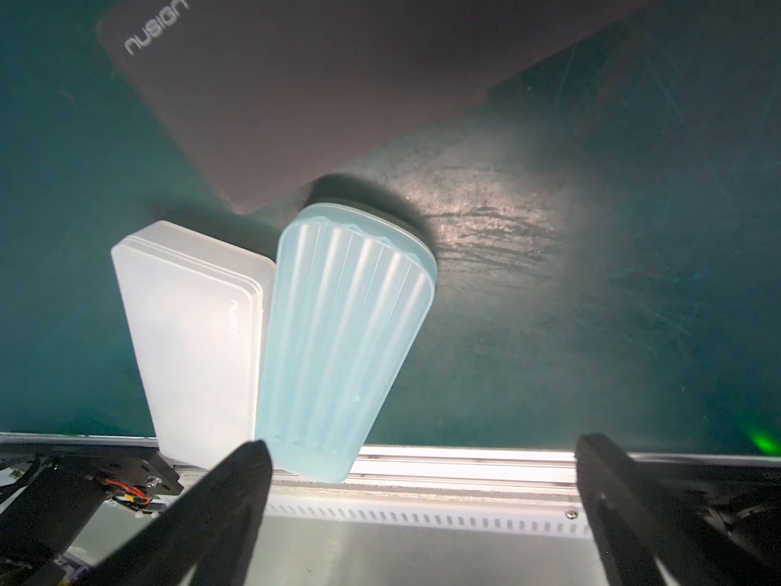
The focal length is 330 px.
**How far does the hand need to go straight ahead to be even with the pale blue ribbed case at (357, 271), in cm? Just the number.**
7.3

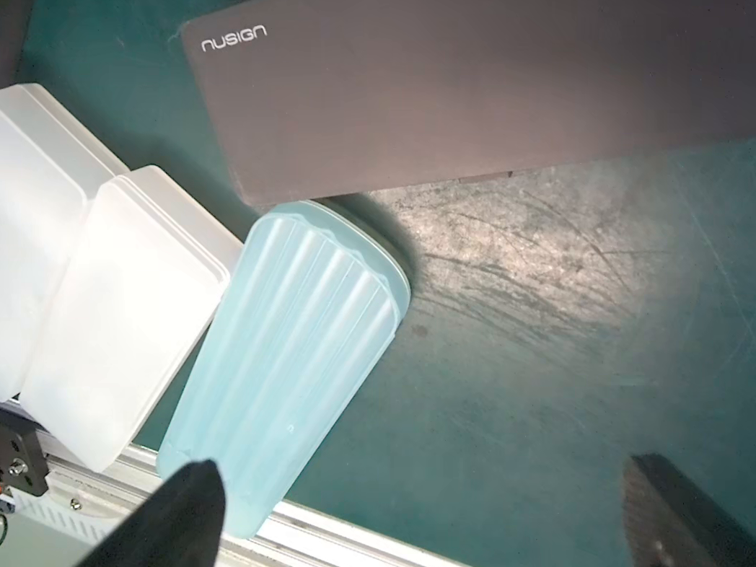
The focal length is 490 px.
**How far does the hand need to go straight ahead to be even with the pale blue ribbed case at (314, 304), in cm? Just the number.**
11.1

